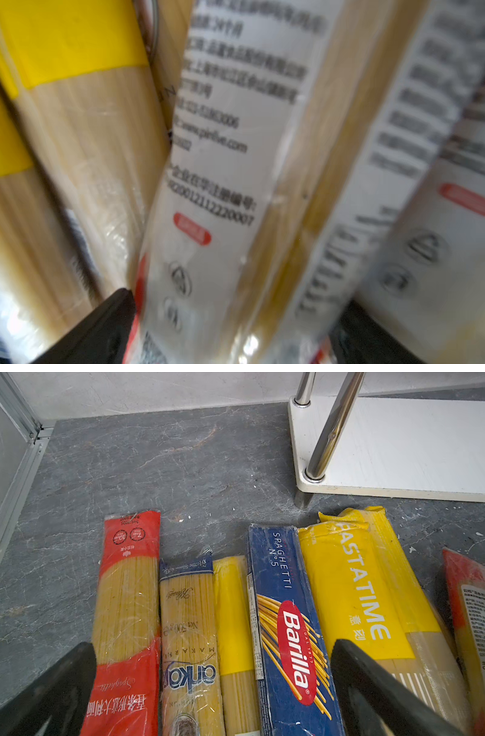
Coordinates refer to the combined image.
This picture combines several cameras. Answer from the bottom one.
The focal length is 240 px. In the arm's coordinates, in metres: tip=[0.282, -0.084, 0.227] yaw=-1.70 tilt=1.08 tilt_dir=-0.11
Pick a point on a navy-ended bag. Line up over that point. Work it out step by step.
Navy-ended bag: pixel (187, 631)
Spot straight below the gripper: (219, 685)
Offset right in the image ≈ -0.034 m
Offset up in the image ≈ 0.047 m
Image right, in the arm's axes = (cos(yaw), sin(yaw)) = (cos(-1.70), sin(-1.70)) = (-0.129, -0.992)
Image up, in the arm's axes = (-sin(yaw), cos(yaw)) = (0.992, -0.129)
Move = offset right × image right + offset up × image up = -0.034 × (-0.129, -0.992) + 0.047 × (0.992, -0.129) = (0.051, 0.028) m
Goal = tip + move = (0.282, -0.084) + (0.051, 0.028) = (0.333, -0.056) m
Distance to move = √(0.051² + 0.028²) = 0.058 m
Lined up before the move (within 0.02 m)? 0.058 ≥ 0.02, so no
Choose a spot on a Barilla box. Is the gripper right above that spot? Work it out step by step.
Barilla box: pixel (288, 635)
Spot straight below the gripper: (219, 685)
Offset right in the image ≈ 0.068 m
Offset up in the image ≈ 0.036 m
Image right, in the arm's axes = (cos(yaw), sin(yaw)) = (cos(-1.70), sin(-1.70)) = (-0.129, -0.992)
Image up, in the arm's axes = (-sin(yaw), cos(yaw)) = (0.992, -0.129)
Move = offset right × image right + offset up × image up = 0.068 × (-0.129, -0.992) + 0.036 × (0.992, -0.129) = (0.027, -0.072) m
Goal = tip + move = (0.282, -0.084) + (0.027, -0.072) = (0.309, -0.156) m
Distance to move = √(0.027² + (-0.072)²) = 0.077 m
Lined up (within 0.02 m)? 0.077 ≥ 0.02, so no
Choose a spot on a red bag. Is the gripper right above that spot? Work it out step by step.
Red bag: pixel (127, 598)
Spot straight below the gripper: (219, 685)
Offset right in the image ≈ -0.110 m
Offset up in the image ≈ 0.083 m
Image right, in the arm's axes = (cos(yaw), sin(yaw)) = (cos(-1.70), sin(-1.70)) = (-0.129, -0.992)
Image up, in the arm's axes = (-sin(yaw), cos(yaw)) = (0.992, -0.129)
Move = offset right × image right + offset up × image up = -0.110 × (-0.129, -0.992) + 0.083 × (0.992, -0.129) = (0.097, 0.098) m
Goal = tip + move = (0.282, -0.084) + (0.097, 0.098) = (0.379, 0.014) m
Distance to move = √(0.097² + 0.098²) = 0.138 m
Lined up (within 0.02 m)? 0.138 ≥ 0.02, so no
